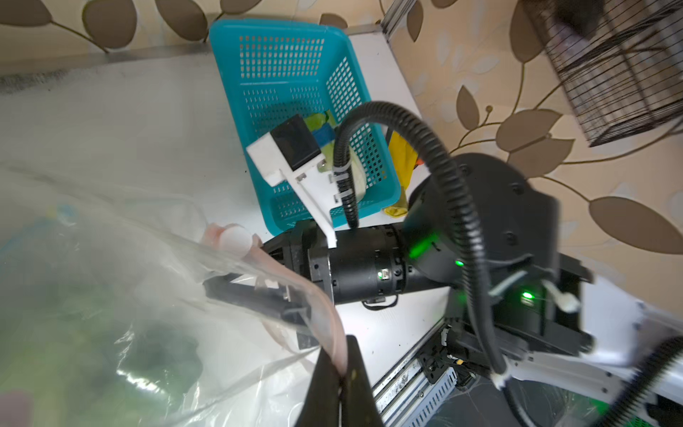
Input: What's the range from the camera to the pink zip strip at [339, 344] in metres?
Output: approximately 0.084 meters
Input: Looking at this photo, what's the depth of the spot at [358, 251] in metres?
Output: approximately 0.179 meters
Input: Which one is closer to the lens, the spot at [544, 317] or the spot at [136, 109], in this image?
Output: the spot at [544, 317]
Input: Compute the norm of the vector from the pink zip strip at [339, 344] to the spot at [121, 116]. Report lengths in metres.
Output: approximately 0.512 meters
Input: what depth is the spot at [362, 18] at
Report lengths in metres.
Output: approximately 0.648 meters
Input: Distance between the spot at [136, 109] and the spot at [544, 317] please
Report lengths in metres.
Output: approximately 0.596 meters
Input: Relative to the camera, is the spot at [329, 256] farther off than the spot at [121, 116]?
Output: nope
